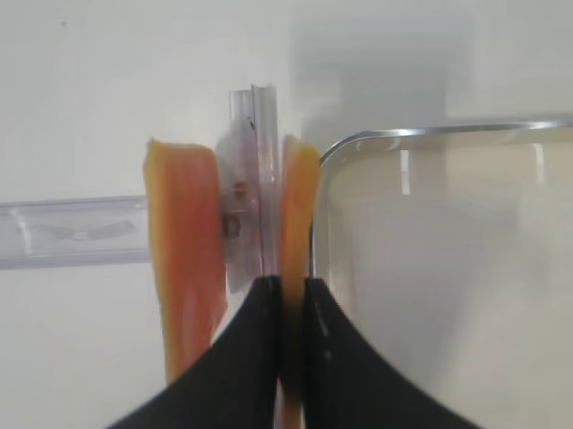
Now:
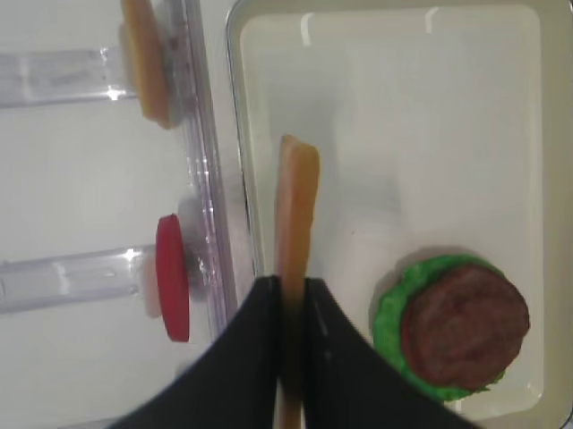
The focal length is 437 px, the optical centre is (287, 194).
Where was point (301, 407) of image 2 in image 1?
on the gripper
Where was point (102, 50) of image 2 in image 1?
hidden
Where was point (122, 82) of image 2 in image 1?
hidden
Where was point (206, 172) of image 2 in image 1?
hidden
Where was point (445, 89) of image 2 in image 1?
out of view
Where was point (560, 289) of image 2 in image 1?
out of view
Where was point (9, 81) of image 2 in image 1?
[41, 233]
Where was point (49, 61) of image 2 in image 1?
[89, 210]
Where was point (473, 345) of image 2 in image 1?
out of view
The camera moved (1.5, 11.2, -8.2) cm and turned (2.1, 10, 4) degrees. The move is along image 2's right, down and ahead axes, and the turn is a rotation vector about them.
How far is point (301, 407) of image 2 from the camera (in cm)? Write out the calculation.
In image 1: it moves with the camera, so can't triangulate
Depth by eye ≈ 10.2 cm
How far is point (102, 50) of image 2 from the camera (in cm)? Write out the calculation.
In image 1: hidden, so can't triangulate
Depth by eye ≈ 29.3 cm
